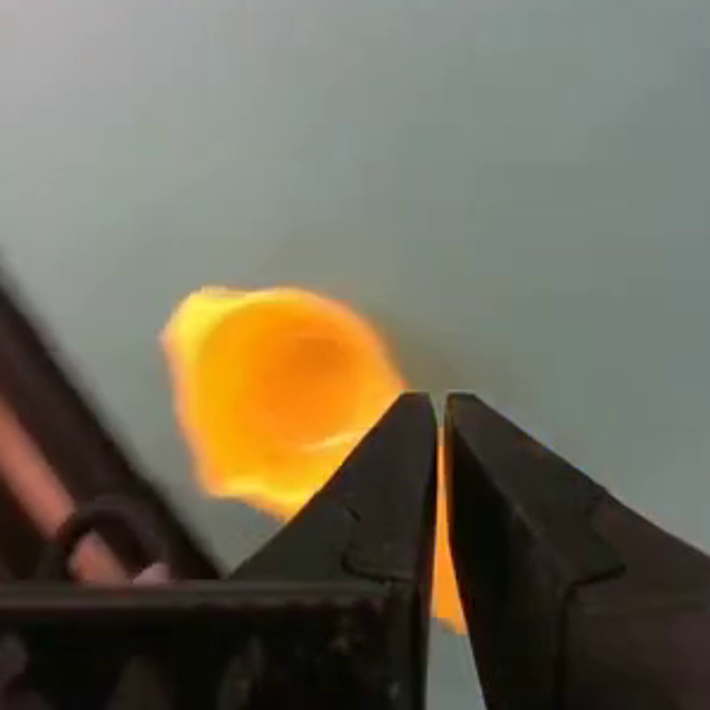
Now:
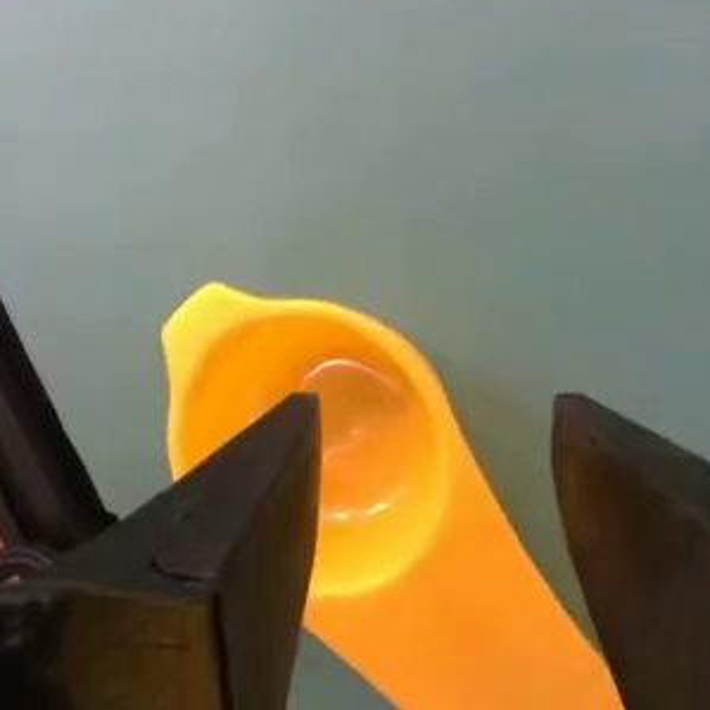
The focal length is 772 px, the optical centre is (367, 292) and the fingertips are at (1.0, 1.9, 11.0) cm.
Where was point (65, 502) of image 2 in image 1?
[111, 471]
